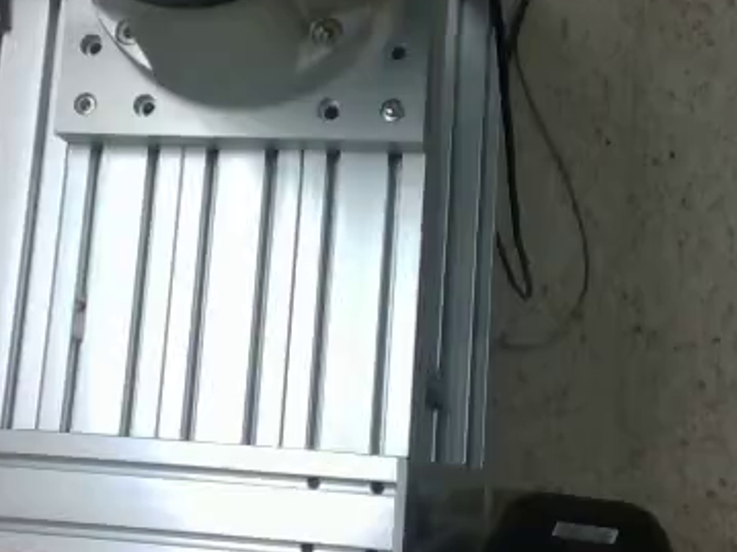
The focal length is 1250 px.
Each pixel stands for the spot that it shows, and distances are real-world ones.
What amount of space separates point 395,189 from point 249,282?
0.08 meters

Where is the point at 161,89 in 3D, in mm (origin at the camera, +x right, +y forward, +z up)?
(-98, 589, 89)

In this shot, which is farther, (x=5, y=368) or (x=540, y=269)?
(x=540, y=269)

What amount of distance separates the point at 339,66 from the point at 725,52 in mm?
890

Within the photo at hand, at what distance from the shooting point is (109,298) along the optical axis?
599mm

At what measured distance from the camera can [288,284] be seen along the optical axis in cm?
59.2

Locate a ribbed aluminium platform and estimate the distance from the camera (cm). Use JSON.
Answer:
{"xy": [169, 294], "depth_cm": 59.7}

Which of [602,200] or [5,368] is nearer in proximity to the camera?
[5,368]

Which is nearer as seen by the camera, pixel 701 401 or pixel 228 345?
pixel 228 345

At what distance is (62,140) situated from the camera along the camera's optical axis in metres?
0.61

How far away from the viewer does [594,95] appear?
4.492 ft

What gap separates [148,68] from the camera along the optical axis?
579 millimetres

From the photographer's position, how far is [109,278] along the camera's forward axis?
1.970 feet

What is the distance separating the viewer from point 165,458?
57.8 centimetres

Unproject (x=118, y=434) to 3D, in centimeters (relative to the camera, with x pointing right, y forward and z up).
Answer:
(-11.8, 58.7, -7.4)

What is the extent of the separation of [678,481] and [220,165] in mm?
818

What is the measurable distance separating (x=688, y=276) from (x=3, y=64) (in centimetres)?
86.9

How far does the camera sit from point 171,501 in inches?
22.66
